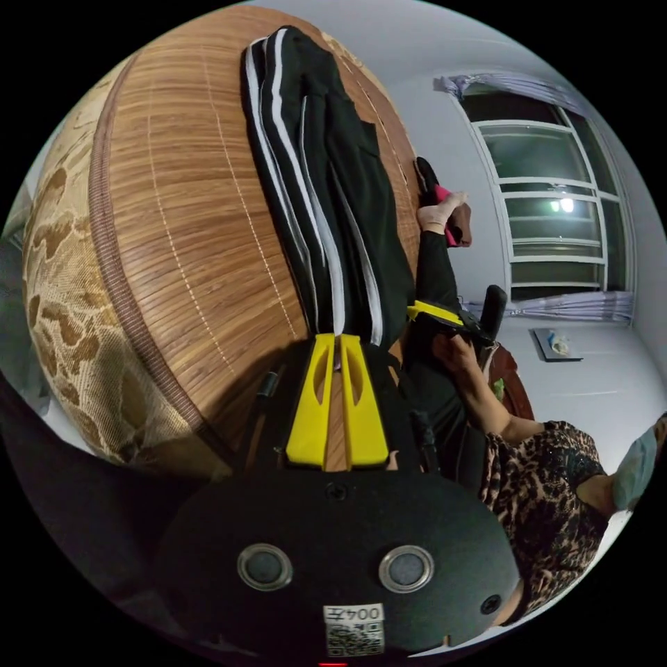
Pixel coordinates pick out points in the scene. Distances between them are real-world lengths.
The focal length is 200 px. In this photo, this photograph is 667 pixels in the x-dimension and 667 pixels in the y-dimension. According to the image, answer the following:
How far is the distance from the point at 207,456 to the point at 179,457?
0.86 inches

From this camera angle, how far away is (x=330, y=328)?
0.20 meters

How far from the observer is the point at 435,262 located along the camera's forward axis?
1.921ft

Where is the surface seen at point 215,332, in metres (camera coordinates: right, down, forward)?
(-0.086, -0.006, 0.125)

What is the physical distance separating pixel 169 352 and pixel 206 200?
0.12 meters

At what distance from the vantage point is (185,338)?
4.20 inches

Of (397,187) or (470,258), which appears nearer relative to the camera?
(397,187)

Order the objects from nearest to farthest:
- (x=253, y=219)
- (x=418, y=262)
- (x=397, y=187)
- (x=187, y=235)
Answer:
(x=187, y=235) < (x=253, y=219) < (x=397, y=187) < (x=418, y=262)

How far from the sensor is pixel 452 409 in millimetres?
405

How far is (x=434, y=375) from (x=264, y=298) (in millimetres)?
424

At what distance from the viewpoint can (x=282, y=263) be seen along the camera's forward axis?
0.17 meters

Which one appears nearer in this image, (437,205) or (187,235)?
(187,235)

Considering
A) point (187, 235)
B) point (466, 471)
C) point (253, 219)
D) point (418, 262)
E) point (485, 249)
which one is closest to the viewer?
point (187, 235)

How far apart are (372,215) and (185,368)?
29.1cm

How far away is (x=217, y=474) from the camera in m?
0.12

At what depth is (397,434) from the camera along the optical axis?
0.221ft

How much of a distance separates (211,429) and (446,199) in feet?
3.32

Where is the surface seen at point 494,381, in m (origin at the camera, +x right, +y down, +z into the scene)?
(1.177, 0.306, 1.153)

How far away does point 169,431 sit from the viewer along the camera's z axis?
94 mm

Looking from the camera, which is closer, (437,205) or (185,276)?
(185,276)

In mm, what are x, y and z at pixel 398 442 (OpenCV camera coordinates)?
(23, 38, 64)

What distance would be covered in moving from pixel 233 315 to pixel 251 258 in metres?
0.05

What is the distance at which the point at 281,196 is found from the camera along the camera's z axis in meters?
0.15
